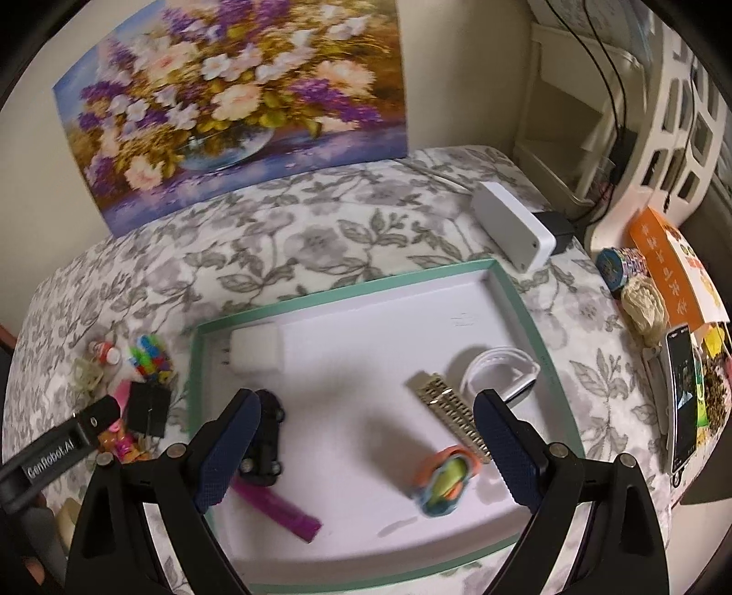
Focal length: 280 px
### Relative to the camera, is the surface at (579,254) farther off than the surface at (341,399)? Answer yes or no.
yes

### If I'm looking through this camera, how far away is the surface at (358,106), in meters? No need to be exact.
roughly 0.32m

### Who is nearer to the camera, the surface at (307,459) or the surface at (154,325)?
the surface at (307,459)

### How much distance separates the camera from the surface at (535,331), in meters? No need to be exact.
roughly 0.20m

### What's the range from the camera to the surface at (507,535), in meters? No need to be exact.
roughly 0.14m

